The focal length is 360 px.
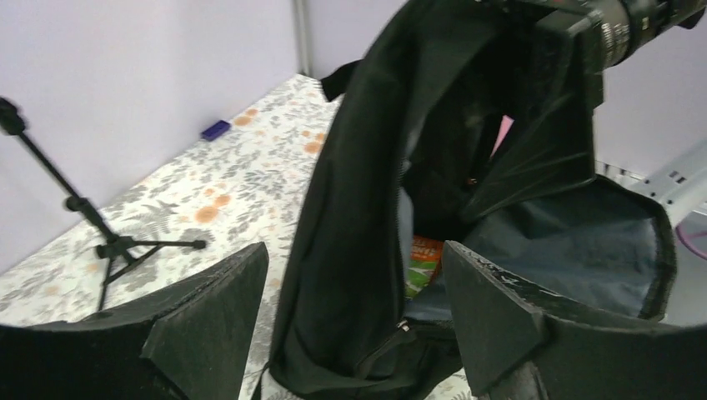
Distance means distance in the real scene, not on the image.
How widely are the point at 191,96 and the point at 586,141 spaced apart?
0.743 meters

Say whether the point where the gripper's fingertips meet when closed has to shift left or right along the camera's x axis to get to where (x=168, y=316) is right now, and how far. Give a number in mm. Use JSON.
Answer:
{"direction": "left", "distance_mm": 37}

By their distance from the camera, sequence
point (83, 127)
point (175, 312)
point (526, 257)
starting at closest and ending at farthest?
point (175, 312)
point (526, 257)
point (83, 127)

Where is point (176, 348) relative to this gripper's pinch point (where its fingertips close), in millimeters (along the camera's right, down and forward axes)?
(-37, 13, -72)

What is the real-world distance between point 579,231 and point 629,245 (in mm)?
46

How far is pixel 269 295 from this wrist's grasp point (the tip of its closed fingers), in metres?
0.432

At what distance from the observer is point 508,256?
378mm

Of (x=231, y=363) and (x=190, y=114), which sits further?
(x=190, y=114)

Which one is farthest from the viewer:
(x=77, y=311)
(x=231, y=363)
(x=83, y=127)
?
(x=83, y=127)

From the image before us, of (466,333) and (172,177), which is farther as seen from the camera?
(172,177)

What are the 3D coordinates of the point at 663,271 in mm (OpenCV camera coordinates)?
(227, 50, 262)

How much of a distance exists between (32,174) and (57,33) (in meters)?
0.214

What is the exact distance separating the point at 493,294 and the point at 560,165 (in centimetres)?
15.2

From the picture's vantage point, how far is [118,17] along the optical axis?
56.2 centimetres

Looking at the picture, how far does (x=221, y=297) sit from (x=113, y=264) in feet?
1.899

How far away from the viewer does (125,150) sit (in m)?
0.661

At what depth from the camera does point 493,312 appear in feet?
0.298

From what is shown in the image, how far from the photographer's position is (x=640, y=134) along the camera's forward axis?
2.233ft

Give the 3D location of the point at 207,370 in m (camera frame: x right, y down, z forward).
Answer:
(-0.038, 0.043, 0.092)

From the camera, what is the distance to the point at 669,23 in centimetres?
20.4

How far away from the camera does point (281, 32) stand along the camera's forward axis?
0.886 meters

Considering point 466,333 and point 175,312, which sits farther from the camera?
point 466,333

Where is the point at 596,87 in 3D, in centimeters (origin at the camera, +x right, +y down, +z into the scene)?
(11.7, -5.6, 17.1)

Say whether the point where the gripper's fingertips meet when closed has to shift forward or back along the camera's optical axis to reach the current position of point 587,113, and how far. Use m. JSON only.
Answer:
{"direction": "forward", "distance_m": 0.029}

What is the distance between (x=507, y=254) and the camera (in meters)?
0.381

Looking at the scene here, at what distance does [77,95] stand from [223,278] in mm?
632

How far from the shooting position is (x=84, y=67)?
54.8 cm
